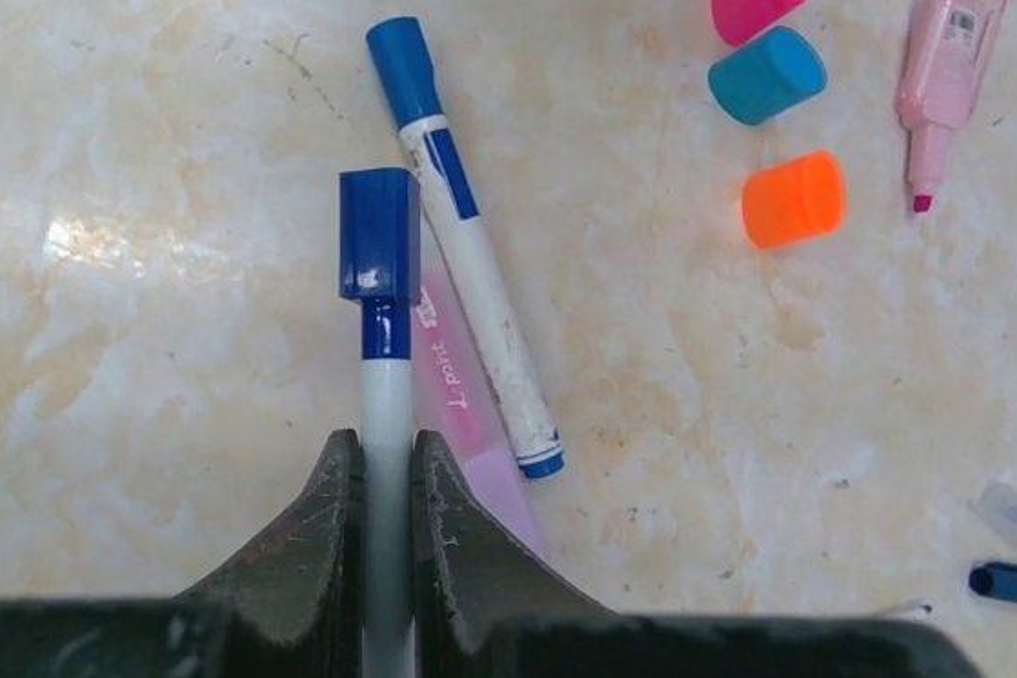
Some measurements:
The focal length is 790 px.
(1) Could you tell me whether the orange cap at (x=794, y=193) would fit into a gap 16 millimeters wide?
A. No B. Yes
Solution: A.
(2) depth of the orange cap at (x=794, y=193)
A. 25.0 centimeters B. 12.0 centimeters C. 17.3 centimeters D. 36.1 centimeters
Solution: A.
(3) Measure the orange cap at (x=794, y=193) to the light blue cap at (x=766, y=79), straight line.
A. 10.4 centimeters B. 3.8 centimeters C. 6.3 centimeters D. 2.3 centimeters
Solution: B.
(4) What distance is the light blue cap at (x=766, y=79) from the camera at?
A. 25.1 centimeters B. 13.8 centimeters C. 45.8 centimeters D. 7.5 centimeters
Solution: A.
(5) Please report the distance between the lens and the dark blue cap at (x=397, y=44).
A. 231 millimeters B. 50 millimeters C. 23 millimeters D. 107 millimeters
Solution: A.
